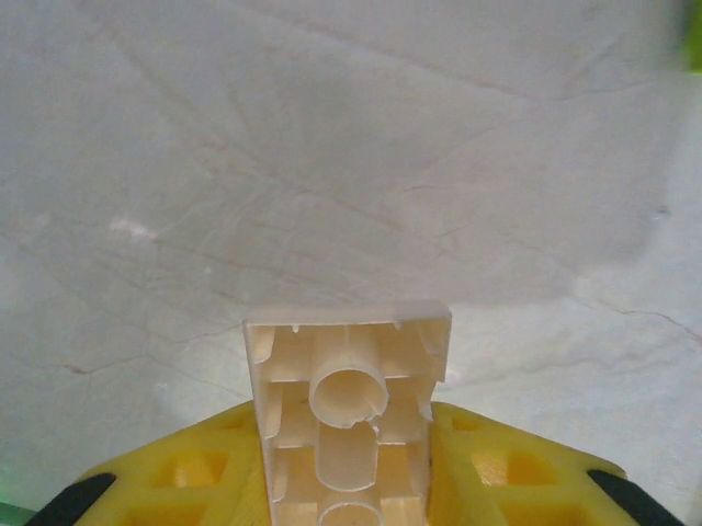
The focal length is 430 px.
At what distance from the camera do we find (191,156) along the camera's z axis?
0.335 ft

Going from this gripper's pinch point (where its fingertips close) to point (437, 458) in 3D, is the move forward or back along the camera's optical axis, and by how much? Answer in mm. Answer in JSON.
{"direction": "back", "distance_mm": 23}

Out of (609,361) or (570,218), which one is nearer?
(570,218)

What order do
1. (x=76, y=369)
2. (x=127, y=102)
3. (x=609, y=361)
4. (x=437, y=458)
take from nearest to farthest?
(x=437, y=458), (x=127, y=102), (x=76, y=369), (x=609, y=361)

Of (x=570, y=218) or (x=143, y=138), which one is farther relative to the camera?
(x=570, y=218)

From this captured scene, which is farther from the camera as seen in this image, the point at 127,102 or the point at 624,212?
the point at 624,212

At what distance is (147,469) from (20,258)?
73mm

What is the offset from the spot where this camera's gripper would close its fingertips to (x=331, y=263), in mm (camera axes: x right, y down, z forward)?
(-4, -35, 24)

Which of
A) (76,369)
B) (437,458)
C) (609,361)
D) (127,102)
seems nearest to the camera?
(437,458)

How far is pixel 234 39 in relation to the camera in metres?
0.095

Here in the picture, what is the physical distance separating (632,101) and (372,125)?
2.70 inches

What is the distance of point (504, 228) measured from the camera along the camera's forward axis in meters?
0.119

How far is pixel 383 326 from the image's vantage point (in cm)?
7.6

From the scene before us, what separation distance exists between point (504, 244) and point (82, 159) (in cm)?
10.9

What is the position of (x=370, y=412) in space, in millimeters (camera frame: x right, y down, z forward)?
(4, 26, 75)

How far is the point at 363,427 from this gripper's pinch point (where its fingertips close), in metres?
0.015

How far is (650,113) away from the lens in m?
0.112

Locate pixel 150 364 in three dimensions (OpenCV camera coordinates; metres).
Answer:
(-0.054, 0.028, 0.120)

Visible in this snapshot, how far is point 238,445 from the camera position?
71mm

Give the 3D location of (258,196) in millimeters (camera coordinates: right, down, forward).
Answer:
(-22, -17, 108)

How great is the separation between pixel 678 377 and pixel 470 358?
0.078 metres

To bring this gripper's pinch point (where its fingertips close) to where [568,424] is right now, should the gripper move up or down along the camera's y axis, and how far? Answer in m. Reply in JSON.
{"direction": "down", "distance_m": 0.021}

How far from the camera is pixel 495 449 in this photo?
0.070 metres

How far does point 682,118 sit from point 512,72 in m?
0.051

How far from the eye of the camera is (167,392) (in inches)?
4.89

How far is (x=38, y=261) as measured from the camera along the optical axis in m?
0.106

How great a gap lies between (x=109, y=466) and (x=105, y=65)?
3.20 inches
